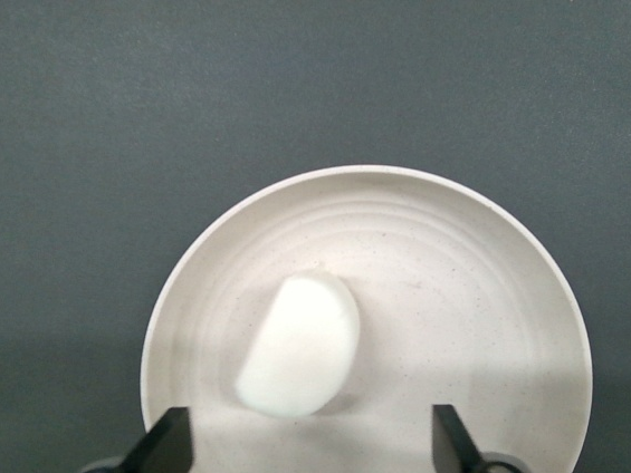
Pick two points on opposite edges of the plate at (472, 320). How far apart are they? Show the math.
True size ≈ 19.2 cm
Edges: (144, 350), (589, 350)
Apparent size = 589 − 144 = 445 px
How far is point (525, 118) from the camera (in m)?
0.200
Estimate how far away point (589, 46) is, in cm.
19.6
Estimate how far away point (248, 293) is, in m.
0.198
